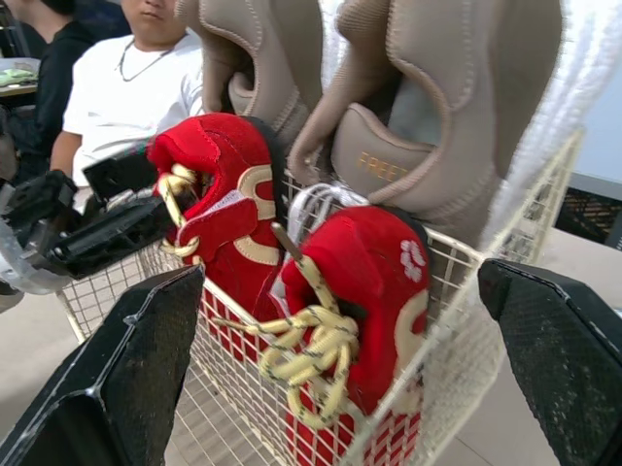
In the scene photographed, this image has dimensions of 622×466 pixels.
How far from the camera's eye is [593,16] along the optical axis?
0.457ft

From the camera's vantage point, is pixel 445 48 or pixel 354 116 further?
pixel 354 116

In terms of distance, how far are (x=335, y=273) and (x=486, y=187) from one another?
0.07m

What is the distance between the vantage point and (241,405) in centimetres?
27.6

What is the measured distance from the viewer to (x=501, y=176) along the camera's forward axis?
153 mm

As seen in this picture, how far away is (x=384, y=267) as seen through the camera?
141mm

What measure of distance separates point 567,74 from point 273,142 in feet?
0.48

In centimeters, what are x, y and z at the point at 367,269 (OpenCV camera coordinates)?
(2.2, 1.1, 13.8)

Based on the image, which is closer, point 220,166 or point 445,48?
point 445,48

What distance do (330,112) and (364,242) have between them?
79 mm

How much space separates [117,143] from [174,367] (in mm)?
982

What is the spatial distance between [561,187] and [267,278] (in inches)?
6.34

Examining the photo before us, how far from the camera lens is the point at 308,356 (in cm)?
13.5

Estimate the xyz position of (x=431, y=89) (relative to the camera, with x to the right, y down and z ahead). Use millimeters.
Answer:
(44, -53, 134)

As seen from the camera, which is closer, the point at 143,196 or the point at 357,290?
the point at 357,290

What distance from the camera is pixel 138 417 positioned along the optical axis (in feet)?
0.22

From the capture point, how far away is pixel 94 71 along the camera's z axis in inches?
37.10

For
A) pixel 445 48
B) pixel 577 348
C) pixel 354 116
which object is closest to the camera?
pixel 577 348

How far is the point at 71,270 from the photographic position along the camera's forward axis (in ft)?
0.63

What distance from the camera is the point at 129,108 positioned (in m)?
0.92

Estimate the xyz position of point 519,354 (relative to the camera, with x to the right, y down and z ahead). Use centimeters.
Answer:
(4.8, 2.6, 8.5)

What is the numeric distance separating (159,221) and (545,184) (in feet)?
0.61

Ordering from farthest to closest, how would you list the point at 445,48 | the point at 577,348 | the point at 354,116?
the point at 354,116, the point at 445,48, the point at 577,348
